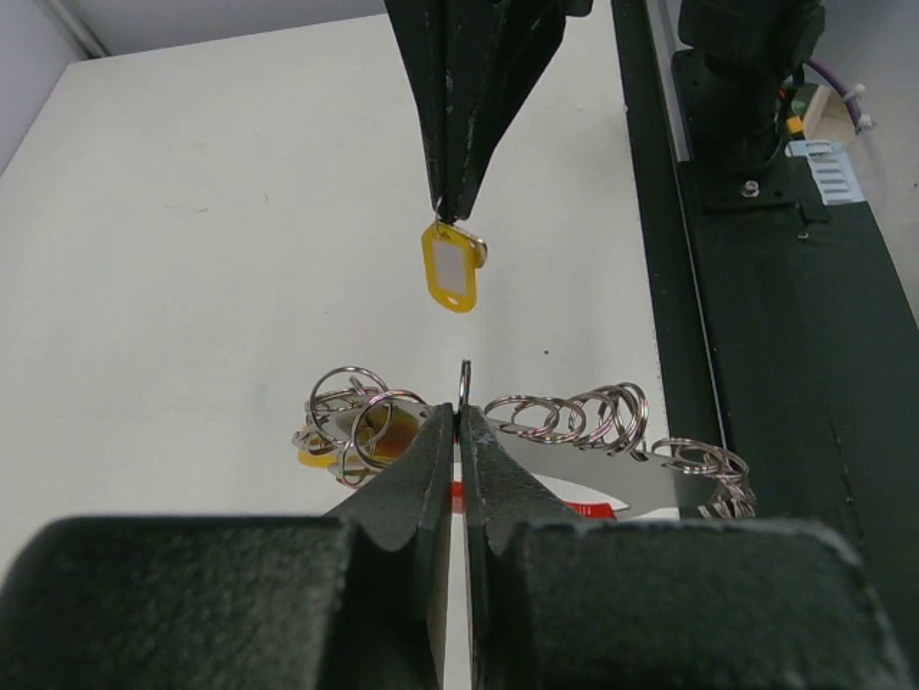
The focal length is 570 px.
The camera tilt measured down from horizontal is 58°.
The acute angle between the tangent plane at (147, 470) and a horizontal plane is 0°.
